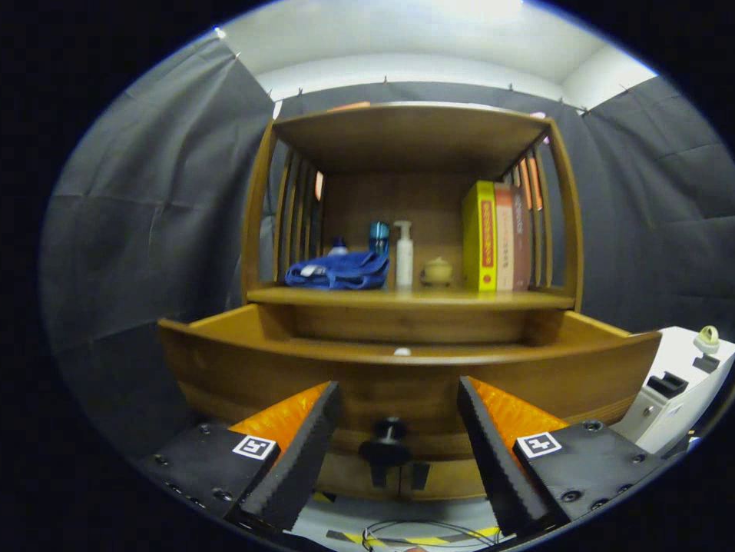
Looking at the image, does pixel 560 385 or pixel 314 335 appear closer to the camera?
pixel 560 385

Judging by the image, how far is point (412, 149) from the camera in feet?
1.828

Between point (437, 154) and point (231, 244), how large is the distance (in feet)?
2.931

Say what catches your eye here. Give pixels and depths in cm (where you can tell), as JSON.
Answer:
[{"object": "small tan jar", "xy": [437, 271], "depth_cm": 62.3}, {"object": "white box", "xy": [683, 384]}, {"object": "blue cloth", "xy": [339, 271], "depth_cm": 48.4}, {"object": "countertop", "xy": [410, 297]}, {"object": "blue-capped bottle", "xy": [379, 237], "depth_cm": 66.7}, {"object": "white pump bottle", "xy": [404, 254], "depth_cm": 67.0}]

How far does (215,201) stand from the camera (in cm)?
86.5

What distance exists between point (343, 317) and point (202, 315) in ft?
2.184

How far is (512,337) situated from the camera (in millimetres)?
437

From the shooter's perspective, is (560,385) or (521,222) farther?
(521,222)

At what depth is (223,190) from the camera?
899mm

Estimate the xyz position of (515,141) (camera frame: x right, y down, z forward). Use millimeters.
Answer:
(329, -369, 431)

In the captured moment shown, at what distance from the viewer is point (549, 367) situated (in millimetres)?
125

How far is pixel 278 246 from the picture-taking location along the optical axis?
52.4 centimetres

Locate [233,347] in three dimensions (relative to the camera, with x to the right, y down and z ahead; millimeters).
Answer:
(-105, 60, 167)

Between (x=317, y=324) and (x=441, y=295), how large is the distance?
0.871 ft

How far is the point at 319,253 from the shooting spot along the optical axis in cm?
73.5

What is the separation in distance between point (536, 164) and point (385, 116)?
350 mm

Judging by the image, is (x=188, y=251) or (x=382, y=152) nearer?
(x=382, y=152)

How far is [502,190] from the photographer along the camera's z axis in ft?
1.661
